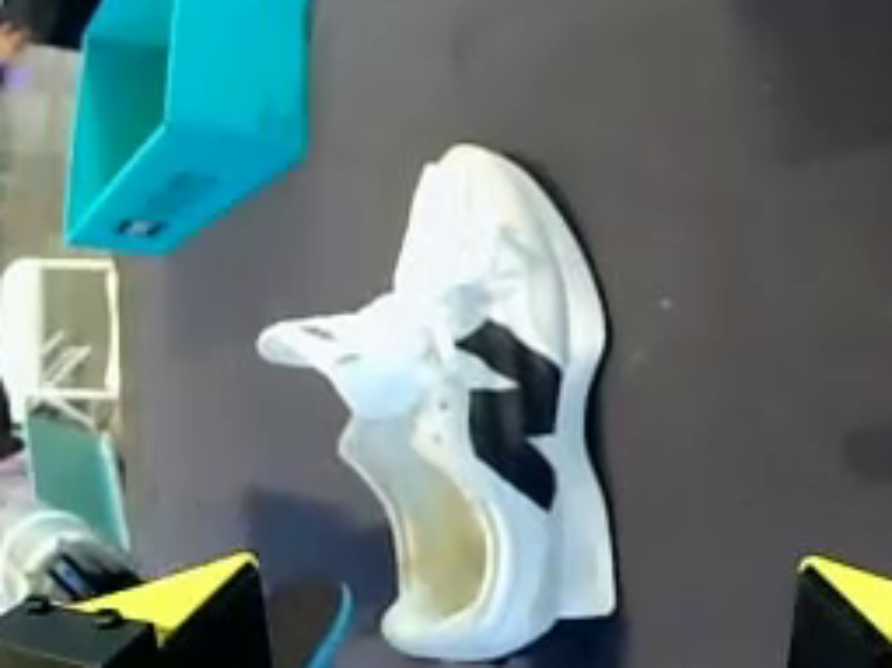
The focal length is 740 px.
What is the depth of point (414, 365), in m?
0.34
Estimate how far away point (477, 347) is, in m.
0.37
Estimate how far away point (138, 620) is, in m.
0.08
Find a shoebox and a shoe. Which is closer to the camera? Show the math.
Shoebox: pixel (190, 54), depth: about 54.5 cm
Shoe: pixel (463, 372), depth: about 36.3 cm
Depths: 36.3 < 54.5
Closer to the camera: shoe
